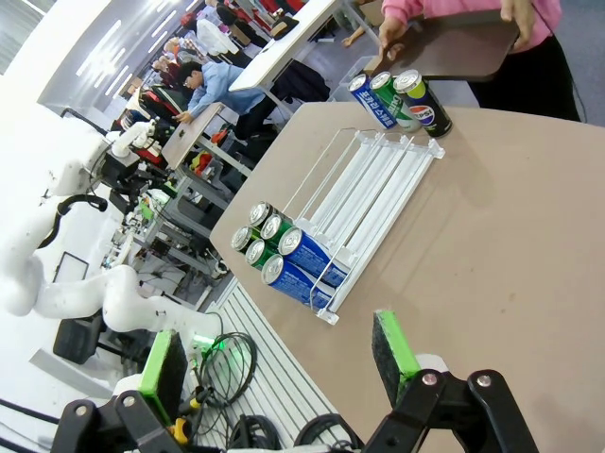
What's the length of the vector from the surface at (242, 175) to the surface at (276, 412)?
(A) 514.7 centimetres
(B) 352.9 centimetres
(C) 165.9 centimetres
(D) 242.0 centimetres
(D)
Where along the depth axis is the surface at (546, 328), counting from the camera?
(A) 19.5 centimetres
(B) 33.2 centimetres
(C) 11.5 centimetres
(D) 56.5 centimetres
(B)
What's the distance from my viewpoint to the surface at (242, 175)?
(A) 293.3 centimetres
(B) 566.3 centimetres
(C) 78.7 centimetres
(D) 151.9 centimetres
(A)
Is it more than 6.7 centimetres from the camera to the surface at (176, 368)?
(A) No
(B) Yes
(B)
